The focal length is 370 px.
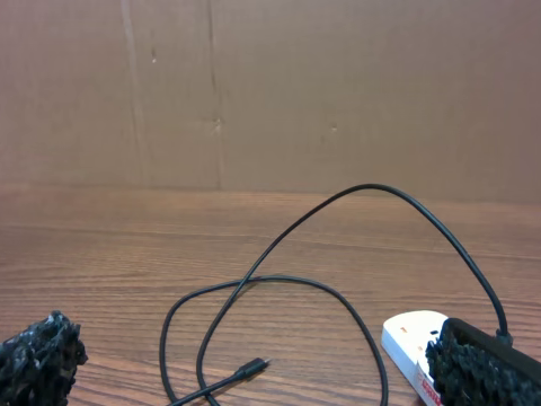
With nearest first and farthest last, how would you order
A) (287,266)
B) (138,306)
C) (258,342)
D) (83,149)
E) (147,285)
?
(258,342) → (138,306) → (147,285) → (287,266) → (83,149)

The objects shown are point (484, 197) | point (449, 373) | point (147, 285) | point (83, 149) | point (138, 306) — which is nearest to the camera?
point (449, 373)

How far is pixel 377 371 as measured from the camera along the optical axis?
30.4cm

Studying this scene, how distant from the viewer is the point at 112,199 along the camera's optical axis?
623 millimetres

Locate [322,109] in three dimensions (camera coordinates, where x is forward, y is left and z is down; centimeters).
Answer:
(57.5, -8.2, -14.6)

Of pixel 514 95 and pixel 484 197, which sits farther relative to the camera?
pixel 484 197

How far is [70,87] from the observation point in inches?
24.30

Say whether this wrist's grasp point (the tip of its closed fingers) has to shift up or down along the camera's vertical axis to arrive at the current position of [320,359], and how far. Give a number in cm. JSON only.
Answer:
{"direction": "down", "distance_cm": 10.0}

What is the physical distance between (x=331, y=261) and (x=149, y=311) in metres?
0.217

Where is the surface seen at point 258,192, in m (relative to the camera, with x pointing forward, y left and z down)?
(0.637, 0.021, -0.019)

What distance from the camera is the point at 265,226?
1.742 feet

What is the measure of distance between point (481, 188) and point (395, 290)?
0.302 meters

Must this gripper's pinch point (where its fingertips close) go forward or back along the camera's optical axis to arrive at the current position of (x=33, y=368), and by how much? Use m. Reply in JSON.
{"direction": "back", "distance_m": 0.021}

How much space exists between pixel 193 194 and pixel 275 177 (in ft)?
0.480

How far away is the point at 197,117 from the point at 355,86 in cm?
25.8

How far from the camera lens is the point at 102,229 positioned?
1.730 feet

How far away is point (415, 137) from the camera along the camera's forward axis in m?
0.571

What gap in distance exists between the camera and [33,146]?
26.45 inches

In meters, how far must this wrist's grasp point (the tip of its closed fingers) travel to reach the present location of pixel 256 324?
0.273

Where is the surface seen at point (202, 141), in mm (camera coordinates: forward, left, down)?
(623, 117, -105)

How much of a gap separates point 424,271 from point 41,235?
1.699 feet

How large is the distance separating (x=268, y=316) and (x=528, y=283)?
289 mm

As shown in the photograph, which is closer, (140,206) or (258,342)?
(258,342)

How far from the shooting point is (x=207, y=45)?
56.1 centimetres

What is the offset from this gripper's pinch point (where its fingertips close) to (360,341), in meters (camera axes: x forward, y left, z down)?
(0.238, -0.084, 0.091)

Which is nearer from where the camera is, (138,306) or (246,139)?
(138,306)

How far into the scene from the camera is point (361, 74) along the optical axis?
547 mm
